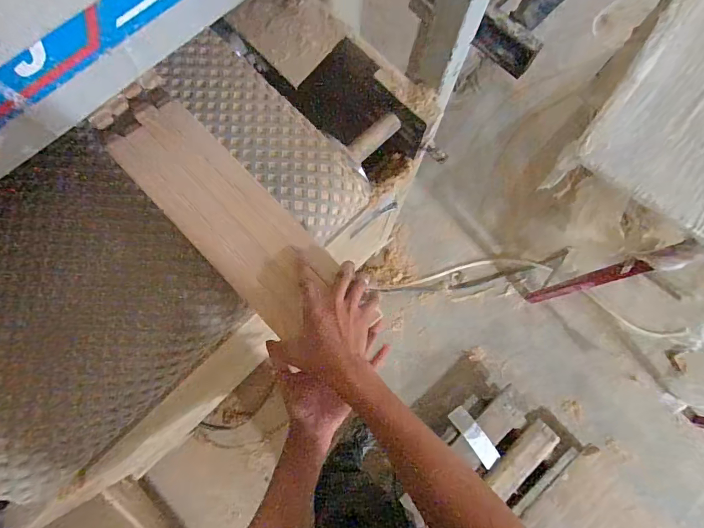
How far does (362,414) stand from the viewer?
422 mm

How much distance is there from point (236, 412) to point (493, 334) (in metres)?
0.97

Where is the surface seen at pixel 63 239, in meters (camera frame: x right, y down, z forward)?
(-0.394, -0.033, 0.537)

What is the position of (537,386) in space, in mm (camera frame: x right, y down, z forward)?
(630, 417, 1354)

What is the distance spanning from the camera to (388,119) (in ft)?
2.17

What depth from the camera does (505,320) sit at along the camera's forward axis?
1.49 metres

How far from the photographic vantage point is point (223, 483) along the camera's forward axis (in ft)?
4.43

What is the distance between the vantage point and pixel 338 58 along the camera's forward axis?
0.63 metres

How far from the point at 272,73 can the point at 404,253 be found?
936 millimetres

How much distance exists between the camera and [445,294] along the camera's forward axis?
1.48 m

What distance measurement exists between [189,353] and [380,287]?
897mm

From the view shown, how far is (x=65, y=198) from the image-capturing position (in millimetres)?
543

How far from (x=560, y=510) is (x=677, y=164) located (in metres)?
1.06

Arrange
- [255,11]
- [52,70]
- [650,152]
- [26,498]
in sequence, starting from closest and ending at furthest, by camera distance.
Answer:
[52,70] → [26,498] → [255,11] → [650,152]

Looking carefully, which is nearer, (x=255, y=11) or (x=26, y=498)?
(x=26, y=498)

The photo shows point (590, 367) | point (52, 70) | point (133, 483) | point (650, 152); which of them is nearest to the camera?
point (52, 70)

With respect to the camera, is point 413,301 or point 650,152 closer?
point 650,152

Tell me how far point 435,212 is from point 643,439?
3.600 ft

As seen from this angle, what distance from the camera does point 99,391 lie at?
0.53 metres

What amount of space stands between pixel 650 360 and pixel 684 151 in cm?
101.7

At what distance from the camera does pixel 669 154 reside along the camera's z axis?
2.440 feet

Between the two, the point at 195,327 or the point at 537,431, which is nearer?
the point at 195,327

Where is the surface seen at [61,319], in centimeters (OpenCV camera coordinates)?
(-38.9, 7.4, 52.5)
